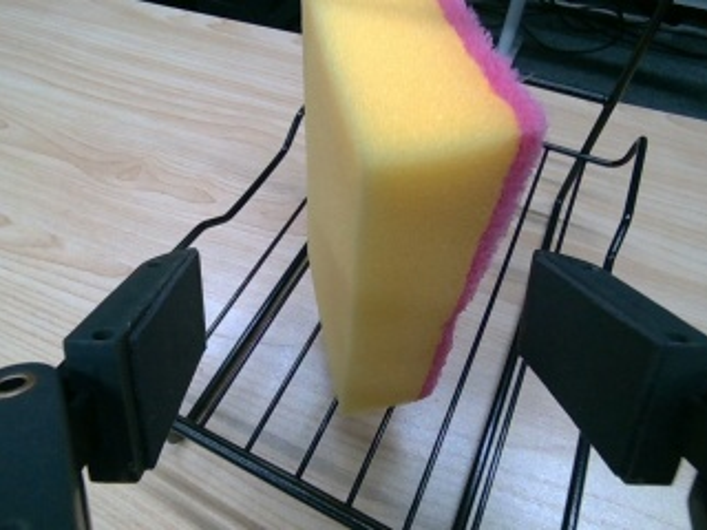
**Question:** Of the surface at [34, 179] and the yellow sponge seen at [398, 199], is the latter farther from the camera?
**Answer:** nope

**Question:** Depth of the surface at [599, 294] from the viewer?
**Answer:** 84 mm

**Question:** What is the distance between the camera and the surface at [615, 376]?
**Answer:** 78 mm

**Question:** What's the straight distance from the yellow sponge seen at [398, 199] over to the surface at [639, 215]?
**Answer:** 231 mm

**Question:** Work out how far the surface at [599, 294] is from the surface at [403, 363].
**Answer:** 59 mm

